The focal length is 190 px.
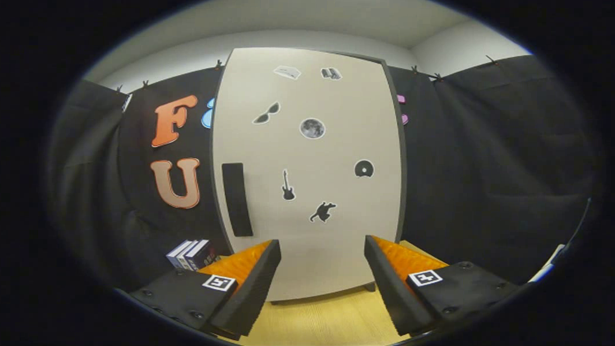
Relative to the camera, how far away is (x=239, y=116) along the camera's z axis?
10.57 inches

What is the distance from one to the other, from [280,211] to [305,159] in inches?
4.00

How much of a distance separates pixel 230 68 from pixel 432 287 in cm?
38.8

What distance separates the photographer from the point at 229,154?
0.269 m

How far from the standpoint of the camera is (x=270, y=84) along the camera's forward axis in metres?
0.274

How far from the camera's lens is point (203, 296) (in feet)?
0.189

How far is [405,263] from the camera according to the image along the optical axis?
95 millimetres

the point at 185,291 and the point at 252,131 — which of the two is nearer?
the point at 185,291

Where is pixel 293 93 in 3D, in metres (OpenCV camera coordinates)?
(-0.025, -0.148, 0.281)

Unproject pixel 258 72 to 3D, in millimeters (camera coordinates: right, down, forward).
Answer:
(-84, -193, 269)

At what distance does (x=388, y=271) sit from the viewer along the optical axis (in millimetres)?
90

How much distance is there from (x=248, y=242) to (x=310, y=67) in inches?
14.19

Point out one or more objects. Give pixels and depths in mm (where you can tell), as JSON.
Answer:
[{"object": "cabinet", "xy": [315, 204]}, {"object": "dark handle", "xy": [237, 198], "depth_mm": 272}]

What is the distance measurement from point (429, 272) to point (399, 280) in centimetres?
1.8

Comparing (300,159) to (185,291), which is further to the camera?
(300,159)

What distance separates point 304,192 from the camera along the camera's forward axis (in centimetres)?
29.7

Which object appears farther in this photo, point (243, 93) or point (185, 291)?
point (243, 93)

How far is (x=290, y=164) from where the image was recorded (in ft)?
0.946
